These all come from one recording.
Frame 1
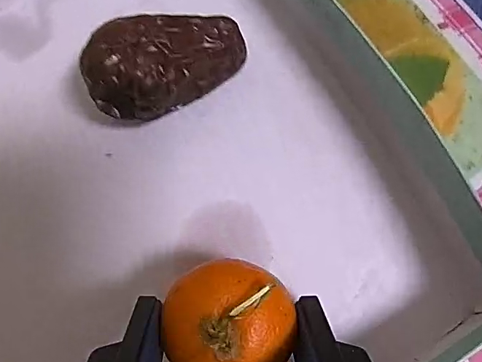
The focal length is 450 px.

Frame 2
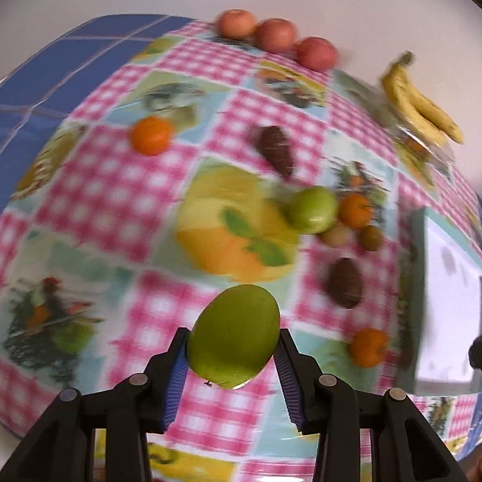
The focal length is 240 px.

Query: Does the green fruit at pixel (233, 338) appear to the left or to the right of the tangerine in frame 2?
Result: right
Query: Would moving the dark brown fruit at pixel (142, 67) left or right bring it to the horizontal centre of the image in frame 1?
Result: right
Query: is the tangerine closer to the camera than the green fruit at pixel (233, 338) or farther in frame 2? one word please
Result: farther
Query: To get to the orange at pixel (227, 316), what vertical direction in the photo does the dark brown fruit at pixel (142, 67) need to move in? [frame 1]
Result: down
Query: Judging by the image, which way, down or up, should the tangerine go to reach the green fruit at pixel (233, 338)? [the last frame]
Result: down
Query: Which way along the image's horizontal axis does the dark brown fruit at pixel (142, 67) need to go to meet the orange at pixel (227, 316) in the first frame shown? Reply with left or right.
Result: right
